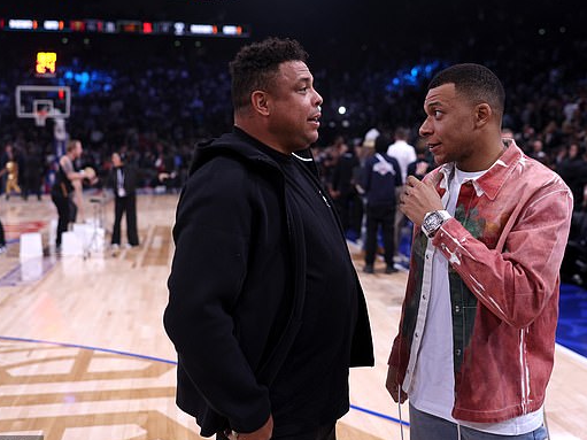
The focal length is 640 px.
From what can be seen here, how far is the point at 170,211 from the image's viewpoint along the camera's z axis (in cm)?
1543

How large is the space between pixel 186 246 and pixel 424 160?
6.59m

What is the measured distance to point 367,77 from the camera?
86.7ft

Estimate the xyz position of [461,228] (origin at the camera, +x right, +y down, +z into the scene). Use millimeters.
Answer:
(446, 21, 1692)

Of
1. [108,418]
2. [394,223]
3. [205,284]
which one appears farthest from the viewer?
[394,223]

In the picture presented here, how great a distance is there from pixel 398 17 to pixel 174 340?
22179 millimetres

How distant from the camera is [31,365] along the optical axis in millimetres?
4651

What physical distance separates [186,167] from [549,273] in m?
21.7

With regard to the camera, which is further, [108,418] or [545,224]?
[108,418]

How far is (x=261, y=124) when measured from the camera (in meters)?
1.85

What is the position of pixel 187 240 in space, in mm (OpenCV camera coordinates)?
(-267, 52, 1606)

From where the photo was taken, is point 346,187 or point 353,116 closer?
point 346,187

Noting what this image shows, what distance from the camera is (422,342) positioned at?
1.89 meters

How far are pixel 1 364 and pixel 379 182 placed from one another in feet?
14.6

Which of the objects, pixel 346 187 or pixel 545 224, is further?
pixel 346 187

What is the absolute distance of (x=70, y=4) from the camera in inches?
739

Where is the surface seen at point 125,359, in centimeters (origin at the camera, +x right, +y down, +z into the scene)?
(-127, 105, 483)

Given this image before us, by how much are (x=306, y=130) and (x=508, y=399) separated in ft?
3.05

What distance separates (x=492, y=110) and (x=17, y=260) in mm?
8475

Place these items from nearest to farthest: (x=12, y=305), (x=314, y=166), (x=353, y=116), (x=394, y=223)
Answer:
(x=314, y=166) < (x=12, y=305) < (x=394, y=223) < (x=353, y=116)

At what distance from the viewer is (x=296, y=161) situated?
2.06 m

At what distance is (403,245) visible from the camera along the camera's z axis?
1025 centimetres

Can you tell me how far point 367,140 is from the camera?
8.22 m
